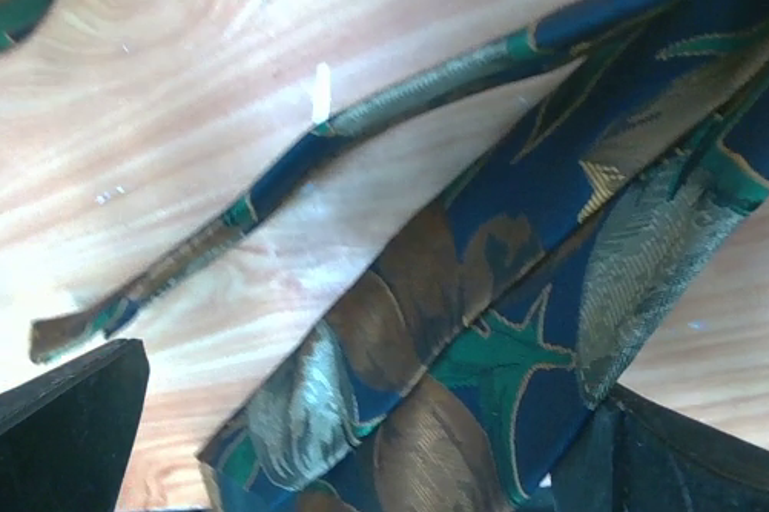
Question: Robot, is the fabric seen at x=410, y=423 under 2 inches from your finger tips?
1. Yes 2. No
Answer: 1.

